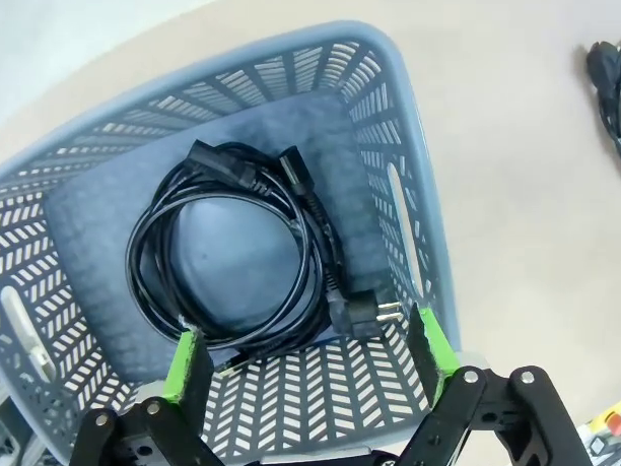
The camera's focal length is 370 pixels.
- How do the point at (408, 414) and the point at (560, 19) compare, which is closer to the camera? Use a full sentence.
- Between the point at (408, 414) and the point at (560, 19), the one that comes first in depth is the point at (408, 414).
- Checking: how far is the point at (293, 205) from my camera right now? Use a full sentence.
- The point at (293, 205) sits 24.9 centimetres from the camera.
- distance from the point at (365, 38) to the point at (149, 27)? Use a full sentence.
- The real-world distance between the point at (365, 38) and the point at (149, 27) is approximately 20.6 centimetres.
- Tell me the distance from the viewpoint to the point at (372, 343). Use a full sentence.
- In this image, the depth of the point at (372, 343) is roughly 28.7 centimetres.
